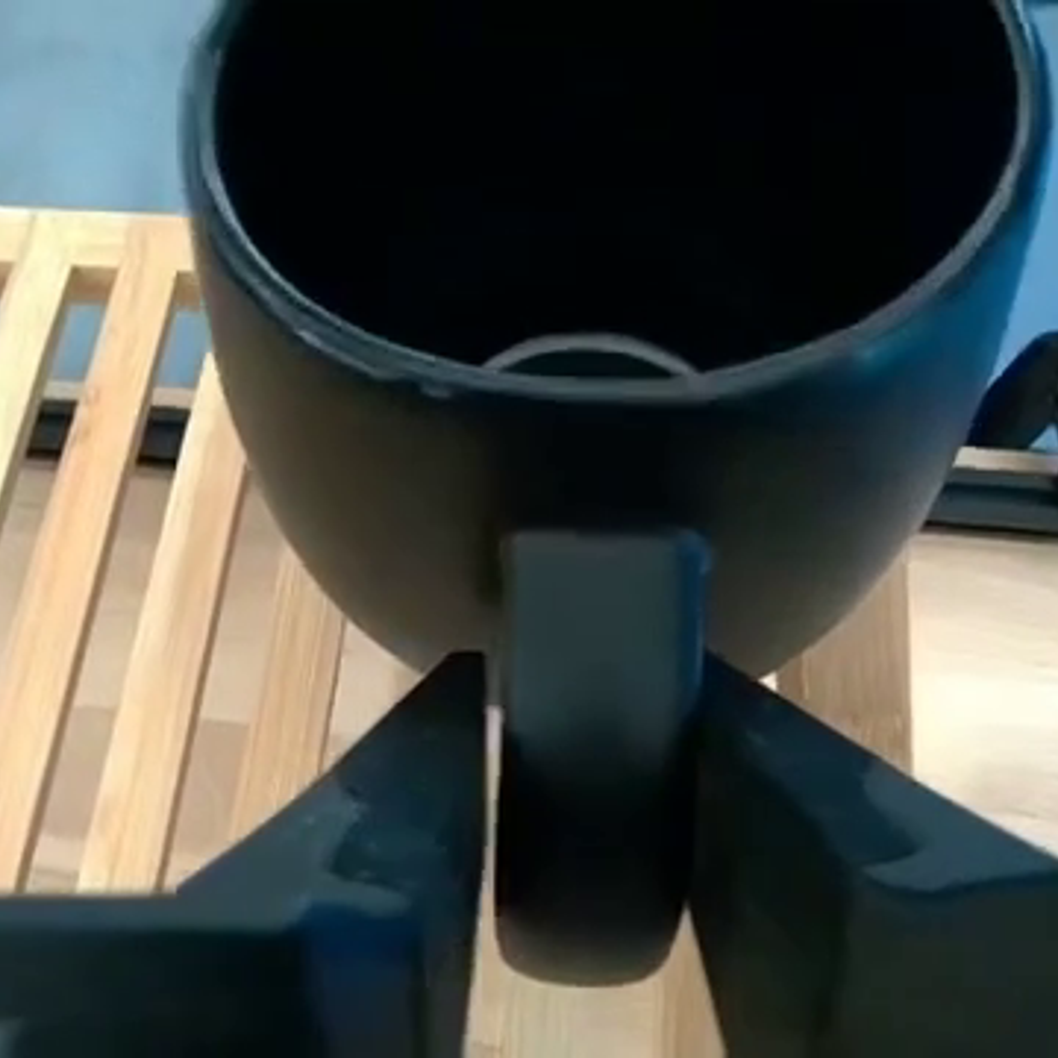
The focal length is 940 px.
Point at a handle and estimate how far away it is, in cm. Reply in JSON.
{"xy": [603, 636], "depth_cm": 8.5}
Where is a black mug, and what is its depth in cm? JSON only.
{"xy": [609, 236], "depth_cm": 14.8}
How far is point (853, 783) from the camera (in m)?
0.070
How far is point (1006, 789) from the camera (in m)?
0.315
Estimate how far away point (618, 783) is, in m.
0.084
